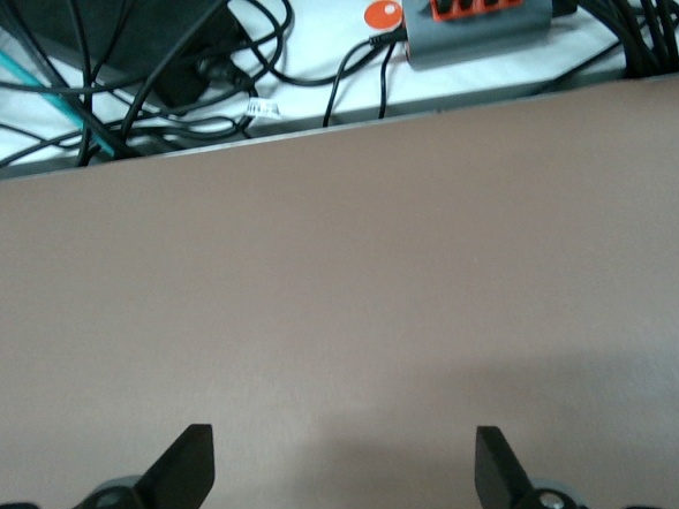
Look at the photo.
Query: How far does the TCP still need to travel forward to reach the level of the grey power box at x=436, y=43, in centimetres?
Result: Approx. 14.7 cm.
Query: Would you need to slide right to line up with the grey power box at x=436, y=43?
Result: Yes.
